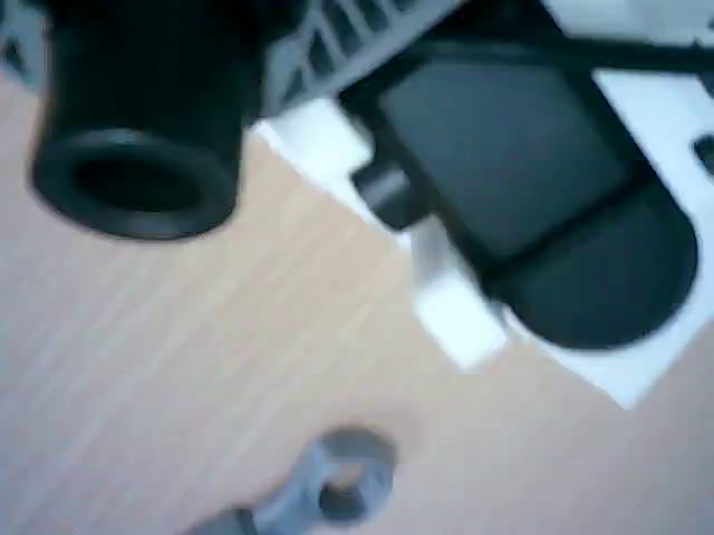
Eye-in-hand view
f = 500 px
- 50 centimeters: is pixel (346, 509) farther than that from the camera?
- No
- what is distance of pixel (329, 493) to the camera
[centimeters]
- 25.9 centimeters
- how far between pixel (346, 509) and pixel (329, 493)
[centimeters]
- 1.2 centimeters
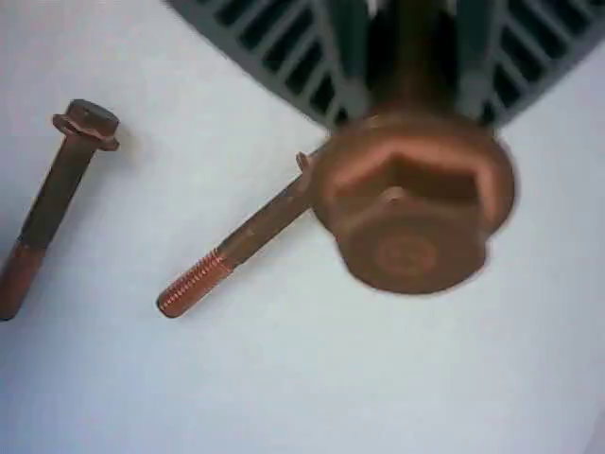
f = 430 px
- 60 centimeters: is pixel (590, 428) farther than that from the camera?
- No
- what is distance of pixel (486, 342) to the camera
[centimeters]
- 28.5 centimeters
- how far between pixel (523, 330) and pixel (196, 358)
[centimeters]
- 21.9 centimeters
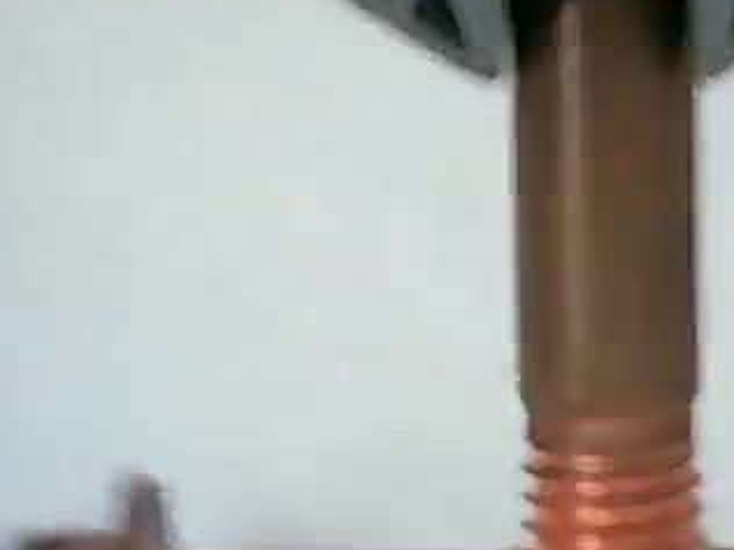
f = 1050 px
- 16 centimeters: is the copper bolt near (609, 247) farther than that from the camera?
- No
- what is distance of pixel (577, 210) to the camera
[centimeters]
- 9.2 centimeters
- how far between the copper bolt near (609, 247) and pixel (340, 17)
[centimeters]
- 8.5 centimeters
